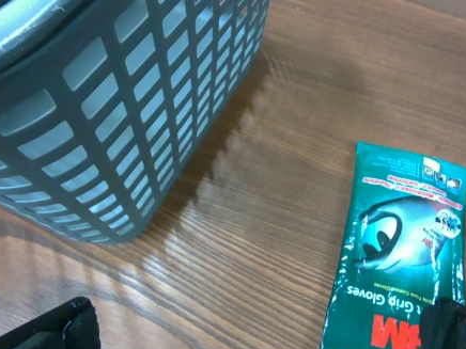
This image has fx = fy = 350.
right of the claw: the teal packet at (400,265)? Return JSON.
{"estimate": true}
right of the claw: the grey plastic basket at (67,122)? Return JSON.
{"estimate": false}
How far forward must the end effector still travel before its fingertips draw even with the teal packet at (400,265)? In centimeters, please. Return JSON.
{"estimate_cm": 21.6}
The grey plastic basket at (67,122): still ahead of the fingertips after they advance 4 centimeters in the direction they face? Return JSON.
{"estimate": true}
